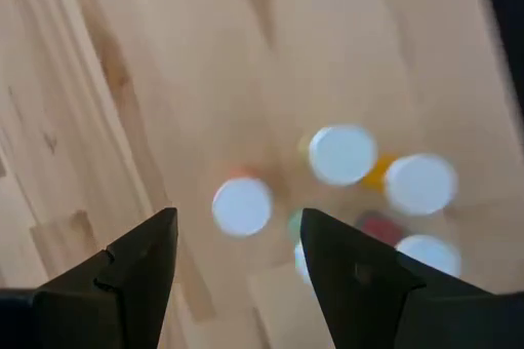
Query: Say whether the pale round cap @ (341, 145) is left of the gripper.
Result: No
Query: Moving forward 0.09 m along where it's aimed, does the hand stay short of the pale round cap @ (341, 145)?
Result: No
